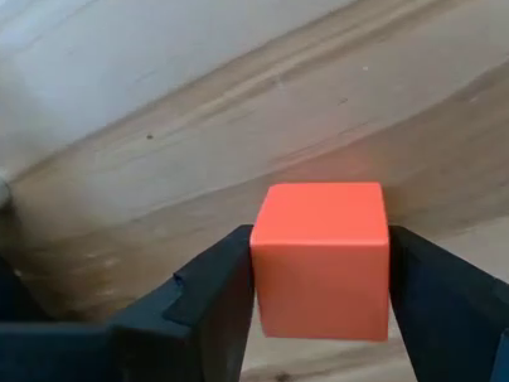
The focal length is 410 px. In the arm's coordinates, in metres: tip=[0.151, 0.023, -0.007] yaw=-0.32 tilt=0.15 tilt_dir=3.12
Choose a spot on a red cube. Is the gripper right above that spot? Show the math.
Red cube: at (323, 259)
Where the gripper would land: (327, 246)
Gap right in the picture ~ -0.001 m
Gap up in the picture ~ 0.008 m (measured parallel to the ground, though from here the point appears below the landing spot)
Picture right, in the arm's axes = (cos(yaw), sin(yaw)) = (cos(-0.32), sin(-0.32)) = (0.949, -0.315)
Picture up, in the arm's axes = (-sin(yaw), cos(yaw)) = (0.315, 0.949)
Move = gap right * picture right + gap up * picture up = -0.001 * (0.949, -0.315) + 0.008 * (0.315, 0.949) = (0.002, 0.008) m
Goal = tip + move = (0.151, 0.023) + (0.002, 0.008) = (0.153, 0.031) m
Distance to move = sqrt(0.002**2 + 0.008**2) = 0.008 m
Lined up (within 0.02 m)? 0.008 < 0.02, so yes
